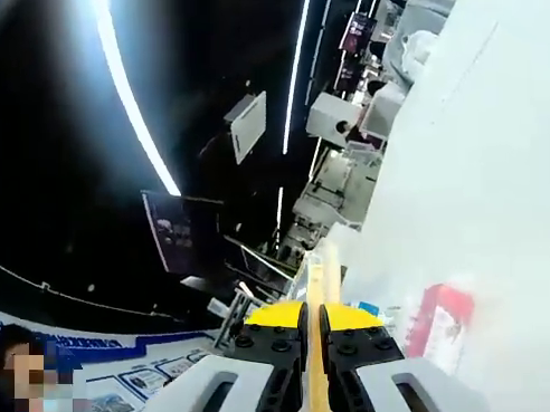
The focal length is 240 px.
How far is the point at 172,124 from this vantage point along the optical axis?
2.42m

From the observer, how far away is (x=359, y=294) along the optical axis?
47.5 cm

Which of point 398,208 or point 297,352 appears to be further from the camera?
point 398,208

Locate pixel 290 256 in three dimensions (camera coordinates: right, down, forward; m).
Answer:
(0.346, 1.199, 5.555)

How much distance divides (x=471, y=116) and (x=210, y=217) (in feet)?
2.98

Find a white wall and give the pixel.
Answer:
[523, 149]

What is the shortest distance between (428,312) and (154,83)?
8.343 ft

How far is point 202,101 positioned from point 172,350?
3.43 m

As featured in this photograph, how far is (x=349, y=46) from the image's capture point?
8.769 feet

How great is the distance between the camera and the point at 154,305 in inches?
131.51

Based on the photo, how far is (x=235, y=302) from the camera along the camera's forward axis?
4.55m

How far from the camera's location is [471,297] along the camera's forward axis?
0.460 feet

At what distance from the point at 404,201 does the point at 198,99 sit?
2.78 m

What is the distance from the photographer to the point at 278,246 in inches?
222.21

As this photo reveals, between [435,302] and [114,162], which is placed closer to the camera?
[435,302]

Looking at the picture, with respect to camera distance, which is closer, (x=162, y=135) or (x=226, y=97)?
(x=162, y=135)

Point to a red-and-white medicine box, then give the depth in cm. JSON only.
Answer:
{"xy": [444, 324], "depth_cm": 13.2}

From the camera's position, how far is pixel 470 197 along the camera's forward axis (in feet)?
0.66

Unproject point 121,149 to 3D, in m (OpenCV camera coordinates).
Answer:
(-1.531, -0.525, 1.914)
